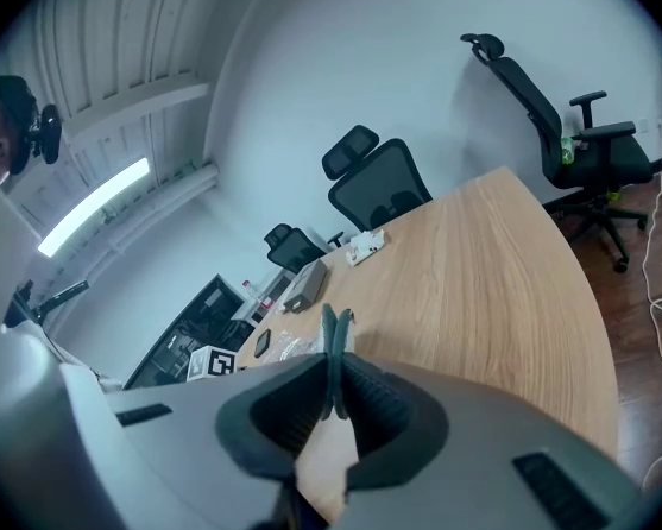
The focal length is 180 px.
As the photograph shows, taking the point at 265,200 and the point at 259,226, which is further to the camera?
the point at 259,226

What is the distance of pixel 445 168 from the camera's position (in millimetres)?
1055

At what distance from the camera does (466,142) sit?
34.22 inches

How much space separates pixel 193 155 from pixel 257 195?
1.34 m

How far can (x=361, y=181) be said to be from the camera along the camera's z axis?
3.177ft

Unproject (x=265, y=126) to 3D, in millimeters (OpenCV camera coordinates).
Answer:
(-648, -1367, 1469)

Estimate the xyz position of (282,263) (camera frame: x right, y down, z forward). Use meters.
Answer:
(-0.499, -0.019, 1.801)

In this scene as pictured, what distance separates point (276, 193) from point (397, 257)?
6.361 feet

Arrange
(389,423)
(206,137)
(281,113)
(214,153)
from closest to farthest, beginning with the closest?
(389,423) < (281,113) < (206,137) < (214,153)

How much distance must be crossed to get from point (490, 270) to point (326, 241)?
1.97 m

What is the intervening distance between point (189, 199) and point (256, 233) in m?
1.14

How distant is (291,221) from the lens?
219.5 cm

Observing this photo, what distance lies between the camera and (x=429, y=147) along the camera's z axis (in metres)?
1.02

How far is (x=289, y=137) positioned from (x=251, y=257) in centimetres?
202.5

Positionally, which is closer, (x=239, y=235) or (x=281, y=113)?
(x=281, y=113)

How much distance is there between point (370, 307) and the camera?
394mm

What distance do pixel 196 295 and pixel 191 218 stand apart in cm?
125.4

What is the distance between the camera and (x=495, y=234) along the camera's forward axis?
260mm

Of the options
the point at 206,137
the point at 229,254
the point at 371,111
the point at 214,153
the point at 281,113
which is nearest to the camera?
the point at 371,111

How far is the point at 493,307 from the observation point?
18.6 centimetres

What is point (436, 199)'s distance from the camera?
54.3cm

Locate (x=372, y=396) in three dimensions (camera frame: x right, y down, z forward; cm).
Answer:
(1.9, 6.2, 7.2)

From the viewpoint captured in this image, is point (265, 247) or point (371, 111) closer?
point (371, 111)
